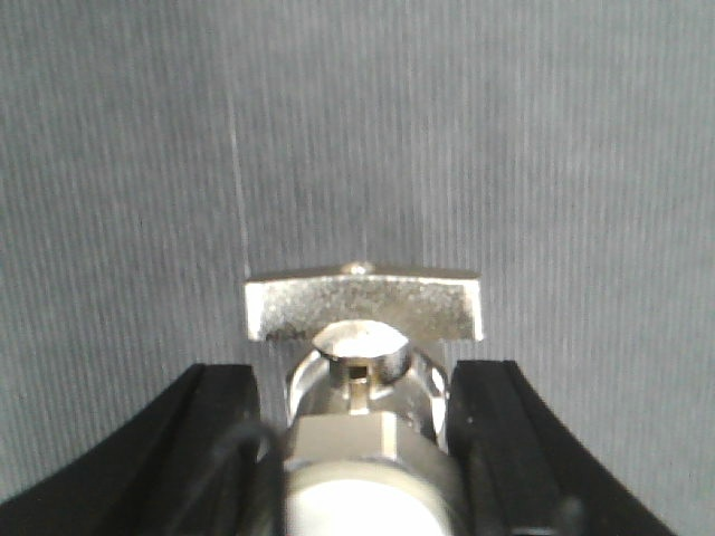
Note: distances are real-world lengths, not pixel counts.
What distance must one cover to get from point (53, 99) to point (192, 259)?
0.056 metres

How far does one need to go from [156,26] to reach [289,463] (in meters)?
0.118

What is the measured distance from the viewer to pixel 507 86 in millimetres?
148

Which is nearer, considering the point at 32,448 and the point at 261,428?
the point at 261,428

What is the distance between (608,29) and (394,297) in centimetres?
10.1

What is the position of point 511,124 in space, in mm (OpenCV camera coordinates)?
(45, -32, 149)

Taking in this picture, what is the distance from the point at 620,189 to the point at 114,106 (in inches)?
5.49

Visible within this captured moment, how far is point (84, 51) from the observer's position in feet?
0.483

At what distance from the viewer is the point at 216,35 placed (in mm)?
146

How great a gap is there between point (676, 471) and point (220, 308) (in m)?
0.143

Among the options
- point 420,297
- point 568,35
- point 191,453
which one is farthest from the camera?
point 568,35

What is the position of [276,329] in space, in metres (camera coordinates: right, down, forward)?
(-0.013, 0.016, 0.102)

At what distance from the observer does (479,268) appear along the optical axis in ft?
0.509

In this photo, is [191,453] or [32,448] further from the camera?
[32,448]

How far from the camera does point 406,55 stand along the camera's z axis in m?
0.146

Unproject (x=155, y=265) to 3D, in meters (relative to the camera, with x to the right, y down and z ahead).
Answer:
(-0.053, 0.006, 0.155)

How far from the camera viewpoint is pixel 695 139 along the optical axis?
0.150m

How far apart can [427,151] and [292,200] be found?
0.039 m

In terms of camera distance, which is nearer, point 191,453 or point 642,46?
point 191,453

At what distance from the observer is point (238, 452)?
3.17 inches

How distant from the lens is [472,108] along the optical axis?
0.149m

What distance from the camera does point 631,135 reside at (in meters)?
0.150

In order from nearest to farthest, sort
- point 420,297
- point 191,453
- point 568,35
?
point 191,453
point 420,297
point 568,35
